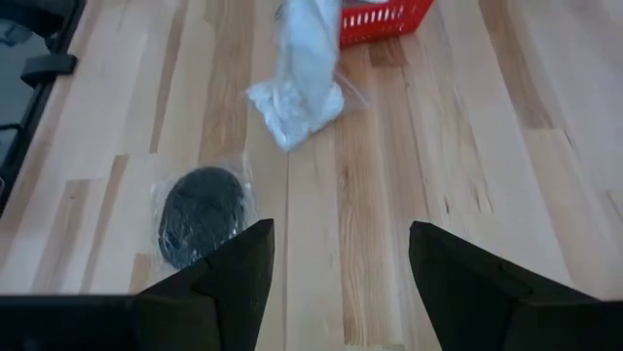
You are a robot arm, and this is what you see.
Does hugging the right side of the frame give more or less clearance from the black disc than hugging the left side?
more
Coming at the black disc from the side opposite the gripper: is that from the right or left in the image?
left
